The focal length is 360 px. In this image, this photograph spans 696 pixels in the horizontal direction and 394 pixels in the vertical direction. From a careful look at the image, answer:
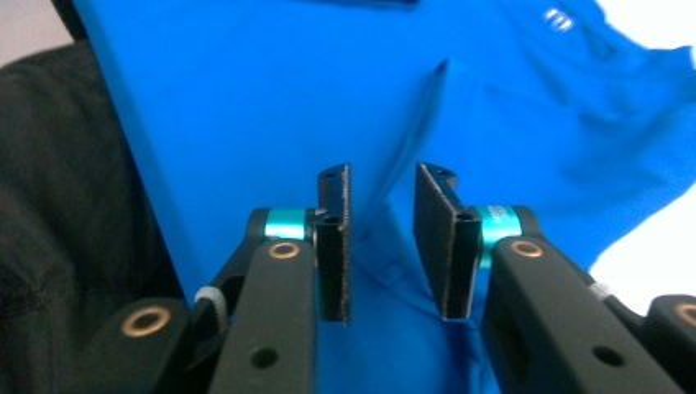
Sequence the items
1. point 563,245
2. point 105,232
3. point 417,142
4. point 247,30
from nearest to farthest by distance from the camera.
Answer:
1. point 563,245
2. point 417,142
3. point 247,30
4. point 105,232

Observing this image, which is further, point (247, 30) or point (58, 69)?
point (58, 69)

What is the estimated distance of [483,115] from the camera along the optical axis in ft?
0.56

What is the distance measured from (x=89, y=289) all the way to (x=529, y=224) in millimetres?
266

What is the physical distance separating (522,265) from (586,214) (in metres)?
0.10

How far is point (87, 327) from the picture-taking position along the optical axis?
0.22 metres

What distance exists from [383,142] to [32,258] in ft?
0.76

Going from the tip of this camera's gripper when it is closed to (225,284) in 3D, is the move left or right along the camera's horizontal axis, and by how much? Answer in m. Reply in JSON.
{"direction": "left", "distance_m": 0.033}

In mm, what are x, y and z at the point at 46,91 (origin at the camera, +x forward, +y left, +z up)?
(277, 235, 82)

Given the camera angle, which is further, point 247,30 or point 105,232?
point 105,232

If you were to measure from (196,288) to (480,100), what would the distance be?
152mm

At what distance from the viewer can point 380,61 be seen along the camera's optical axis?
0.601 ft

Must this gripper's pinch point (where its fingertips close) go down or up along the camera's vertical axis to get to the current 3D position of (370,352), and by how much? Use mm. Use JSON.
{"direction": "down", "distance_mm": 47}

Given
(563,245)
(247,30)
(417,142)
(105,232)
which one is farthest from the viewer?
(105,232)

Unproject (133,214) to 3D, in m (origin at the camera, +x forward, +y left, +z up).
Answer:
(0.272, 0.164, -0.014)

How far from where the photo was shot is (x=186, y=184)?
0.15m

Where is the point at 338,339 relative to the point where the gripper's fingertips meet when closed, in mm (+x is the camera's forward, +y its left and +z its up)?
(10, 12, -43)

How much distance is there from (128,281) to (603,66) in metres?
0.33

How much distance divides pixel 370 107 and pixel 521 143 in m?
0.07

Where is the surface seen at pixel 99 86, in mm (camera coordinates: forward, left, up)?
(291, 204, 91)

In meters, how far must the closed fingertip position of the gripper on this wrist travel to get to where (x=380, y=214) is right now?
0.03

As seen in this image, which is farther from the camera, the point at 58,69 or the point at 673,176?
the point at 58,69

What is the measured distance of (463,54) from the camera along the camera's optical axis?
0.19 metres

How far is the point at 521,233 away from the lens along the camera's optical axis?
0.252ft

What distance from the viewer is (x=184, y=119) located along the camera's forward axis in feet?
0.53

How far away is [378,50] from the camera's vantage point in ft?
0.61

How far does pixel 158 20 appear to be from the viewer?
7.28 inches
